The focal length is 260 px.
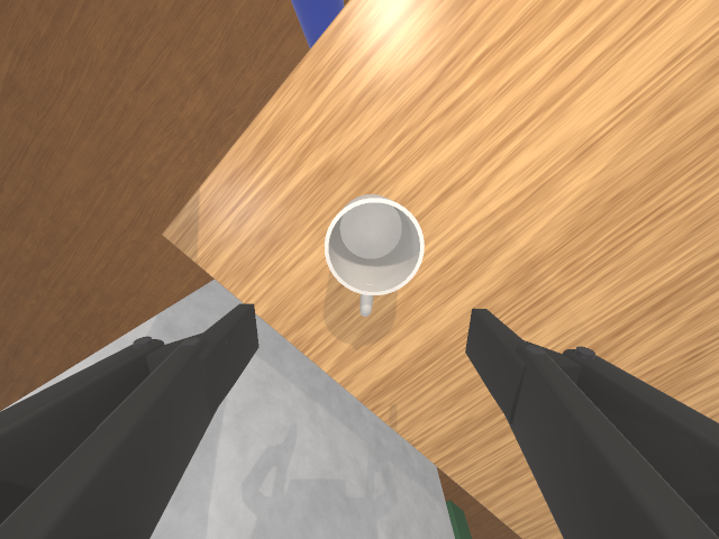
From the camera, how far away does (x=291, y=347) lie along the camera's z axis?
0.916 meters

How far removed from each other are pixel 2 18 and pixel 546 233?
6.381ft

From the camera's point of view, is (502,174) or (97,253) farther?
(97,253)

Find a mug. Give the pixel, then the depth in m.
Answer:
(373, 247), 0.292 m

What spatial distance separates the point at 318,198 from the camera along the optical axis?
281 mm

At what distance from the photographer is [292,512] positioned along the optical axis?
544 millimetres

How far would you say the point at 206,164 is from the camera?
1148mm

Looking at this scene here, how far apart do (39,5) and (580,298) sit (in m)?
1.907

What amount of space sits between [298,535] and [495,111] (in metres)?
0.771

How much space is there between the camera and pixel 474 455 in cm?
38.6

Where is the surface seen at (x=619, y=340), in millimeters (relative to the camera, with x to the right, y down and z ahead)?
(321, 88, 326)

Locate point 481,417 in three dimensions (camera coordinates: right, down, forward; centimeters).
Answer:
(16.8, 20.4, 36.5)

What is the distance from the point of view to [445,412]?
1.193 ft

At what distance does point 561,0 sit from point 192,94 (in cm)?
128.7

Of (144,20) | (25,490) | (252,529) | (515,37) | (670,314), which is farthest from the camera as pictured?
(144,20)

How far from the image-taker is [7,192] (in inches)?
47.16

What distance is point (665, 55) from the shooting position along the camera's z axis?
0.239 meters

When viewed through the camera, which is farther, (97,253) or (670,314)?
(97,253)
